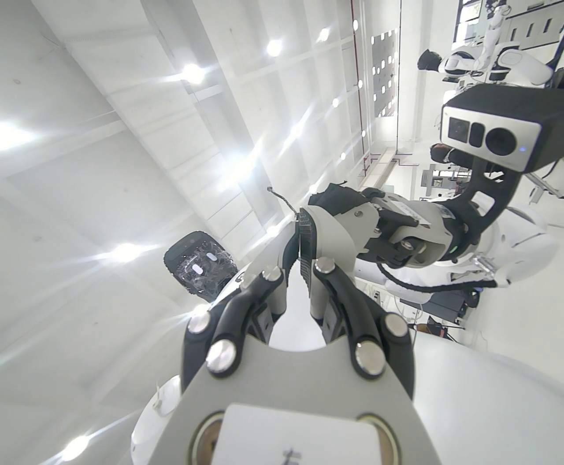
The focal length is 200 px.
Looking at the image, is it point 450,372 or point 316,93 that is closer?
point 450,372

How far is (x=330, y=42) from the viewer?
202.44 inches

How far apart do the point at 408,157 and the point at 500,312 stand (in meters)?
5.09

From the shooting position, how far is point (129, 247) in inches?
130.97

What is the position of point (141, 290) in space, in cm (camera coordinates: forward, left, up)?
(351.8, 281.8, -131.6)

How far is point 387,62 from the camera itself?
229.70 inches

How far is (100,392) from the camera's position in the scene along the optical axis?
327.5cm

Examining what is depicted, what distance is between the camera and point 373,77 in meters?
6.26

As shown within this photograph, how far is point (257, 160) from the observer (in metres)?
4.59

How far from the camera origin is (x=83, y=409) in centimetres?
305.3

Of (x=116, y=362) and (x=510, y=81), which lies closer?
(x=510, y=81)

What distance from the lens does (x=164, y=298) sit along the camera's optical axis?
3.79 metres

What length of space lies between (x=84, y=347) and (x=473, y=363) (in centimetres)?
498.2

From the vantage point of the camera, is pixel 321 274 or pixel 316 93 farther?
pixel 316 93

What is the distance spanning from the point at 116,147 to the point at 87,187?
0.73 m

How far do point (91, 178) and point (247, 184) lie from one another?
2561 millimetres

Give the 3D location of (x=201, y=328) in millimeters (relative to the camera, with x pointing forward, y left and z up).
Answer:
(67, 33, -38)
